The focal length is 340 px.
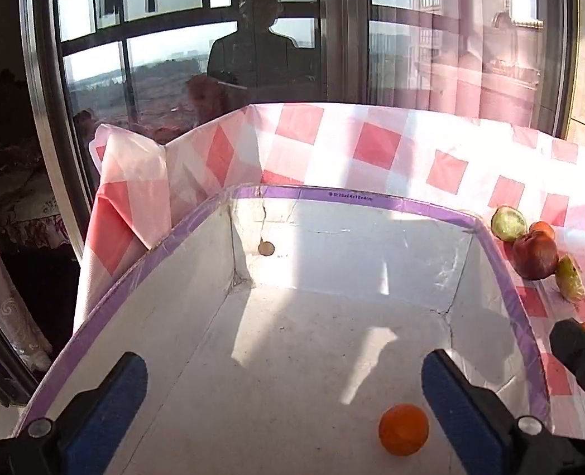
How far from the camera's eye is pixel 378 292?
35.1cm

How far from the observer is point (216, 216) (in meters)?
0.317

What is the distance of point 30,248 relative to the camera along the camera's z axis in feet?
4.476

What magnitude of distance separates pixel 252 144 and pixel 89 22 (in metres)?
0.416

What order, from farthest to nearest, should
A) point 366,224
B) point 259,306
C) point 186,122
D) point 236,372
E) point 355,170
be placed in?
point 186,122, point 355,170, point 259,306, point 366,224, point 236,372

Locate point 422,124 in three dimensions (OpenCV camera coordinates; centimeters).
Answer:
(18.1, -16.0, 43.8)

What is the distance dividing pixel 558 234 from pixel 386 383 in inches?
17.13

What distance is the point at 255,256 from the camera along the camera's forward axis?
370 mm

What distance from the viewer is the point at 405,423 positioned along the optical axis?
202mm

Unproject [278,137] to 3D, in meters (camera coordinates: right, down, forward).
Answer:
(-0.018, -0.138, 0.464)

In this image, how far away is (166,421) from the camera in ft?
0.781

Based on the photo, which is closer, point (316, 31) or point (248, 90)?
point (316, 31)

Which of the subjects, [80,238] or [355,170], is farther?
[80,238]

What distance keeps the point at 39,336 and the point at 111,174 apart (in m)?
1.201

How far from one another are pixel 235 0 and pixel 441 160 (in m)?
0.429

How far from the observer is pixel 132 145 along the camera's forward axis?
0.822 feet

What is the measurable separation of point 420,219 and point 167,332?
0.242 metres

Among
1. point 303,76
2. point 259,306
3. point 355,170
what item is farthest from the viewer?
point 303,76

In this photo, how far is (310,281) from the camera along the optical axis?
36.9 cm

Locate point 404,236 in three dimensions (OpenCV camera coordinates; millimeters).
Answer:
(106, -2, 315)

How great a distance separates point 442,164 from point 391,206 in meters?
0.211

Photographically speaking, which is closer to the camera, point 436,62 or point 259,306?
point 259,306

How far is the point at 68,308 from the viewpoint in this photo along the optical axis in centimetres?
124.9
